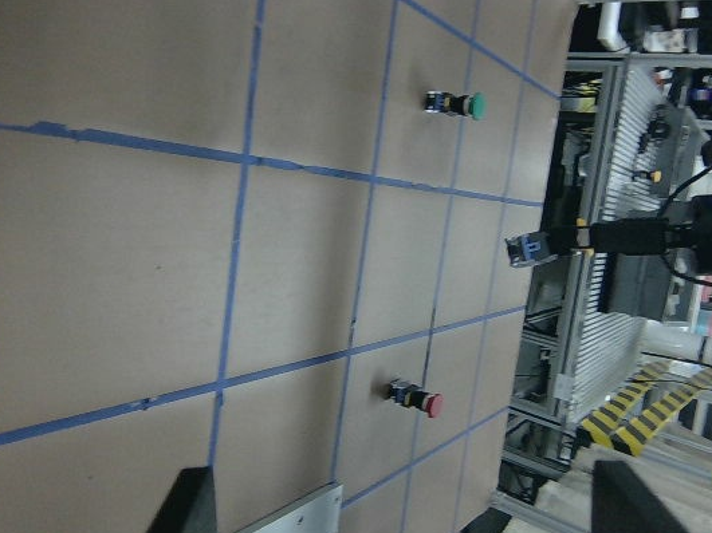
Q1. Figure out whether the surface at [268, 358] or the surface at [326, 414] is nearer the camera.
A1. the surface at [268, 358]

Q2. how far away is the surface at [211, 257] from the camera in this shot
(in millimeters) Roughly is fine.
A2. approximately 611mm

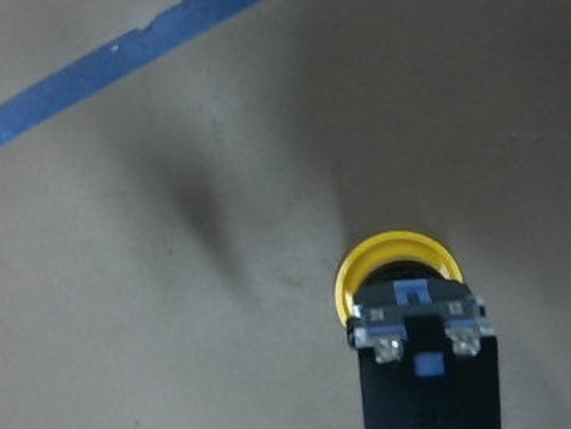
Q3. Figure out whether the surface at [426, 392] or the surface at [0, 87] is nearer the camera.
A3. the surface at [426, 392]

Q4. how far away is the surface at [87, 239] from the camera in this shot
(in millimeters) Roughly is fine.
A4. approximately 225mm

